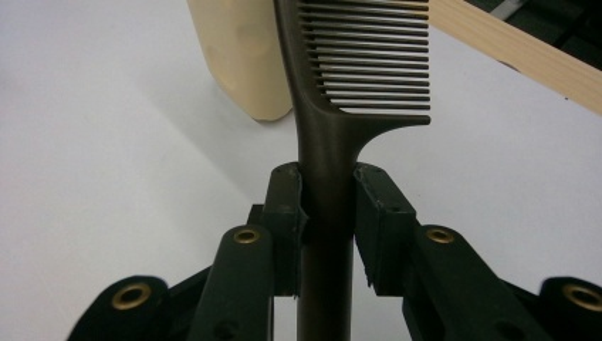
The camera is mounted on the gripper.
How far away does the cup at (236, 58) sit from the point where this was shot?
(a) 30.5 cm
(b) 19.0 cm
b

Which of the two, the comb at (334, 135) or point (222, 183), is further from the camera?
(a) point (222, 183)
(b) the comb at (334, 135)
a

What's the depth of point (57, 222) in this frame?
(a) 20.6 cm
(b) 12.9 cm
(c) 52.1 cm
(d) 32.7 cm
a

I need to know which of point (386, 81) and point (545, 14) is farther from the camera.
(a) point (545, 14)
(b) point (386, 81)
a

